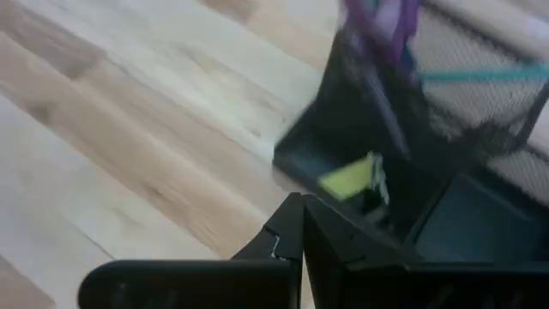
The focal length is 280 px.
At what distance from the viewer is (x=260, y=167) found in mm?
225

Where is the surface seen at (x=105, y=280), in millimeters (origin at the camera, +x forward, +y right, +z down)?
(35, -22, 16)

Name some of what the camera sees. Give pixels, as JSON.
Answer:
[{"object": "teal pen", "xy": [480, 76]}]

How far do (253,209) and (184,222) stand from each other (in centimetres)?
5.3

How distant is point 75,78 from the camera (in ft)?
0.798

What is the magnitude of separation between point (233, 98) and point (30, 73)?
182mm

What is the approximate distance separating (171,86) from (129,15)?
0.296 ft

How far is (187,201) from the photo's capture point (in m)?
0.215

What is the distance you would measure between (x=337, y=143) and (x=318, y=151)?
1.6 centimetres

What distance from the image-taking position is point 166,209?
21.3cm

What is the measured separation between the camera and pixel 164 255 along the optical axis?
0.668 feet

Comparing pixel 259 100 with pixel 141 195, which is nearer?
pixel 141 195

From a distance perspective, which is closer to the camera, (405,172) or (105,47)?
(405,172)

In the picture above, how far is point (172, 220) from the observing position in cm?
21.1

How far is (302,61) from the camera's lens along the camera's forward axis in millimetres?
255

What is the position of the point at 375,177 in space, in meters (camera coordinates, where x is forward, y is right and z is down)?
(0.217, 0.077, 0.017)

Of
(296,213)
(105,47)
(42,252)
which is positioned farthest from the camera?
(105,47)

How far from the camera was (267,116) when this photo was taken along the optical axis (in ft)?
0.781
